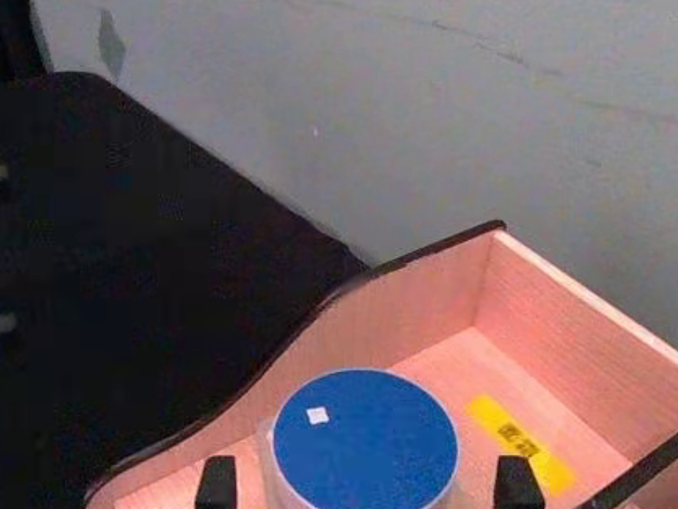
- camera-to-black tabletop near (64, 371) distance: 14.9 inches.
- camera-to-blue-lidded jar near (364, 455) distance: 6.6 inches.
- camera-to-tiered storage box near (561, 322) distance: 9.8 inches.
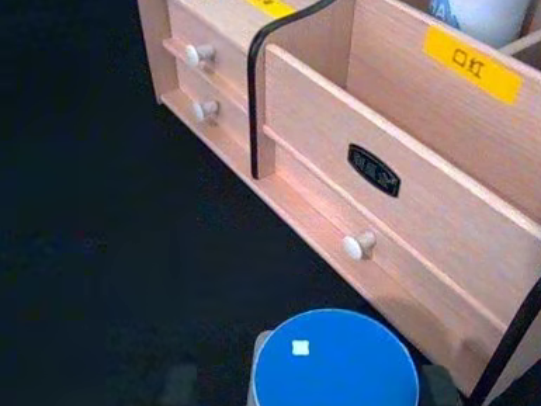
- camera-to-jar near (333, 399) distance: 6.8 inches.
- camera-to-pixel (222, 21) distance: 11.4 inches.
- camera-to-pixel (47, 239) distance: 11.6 inches.
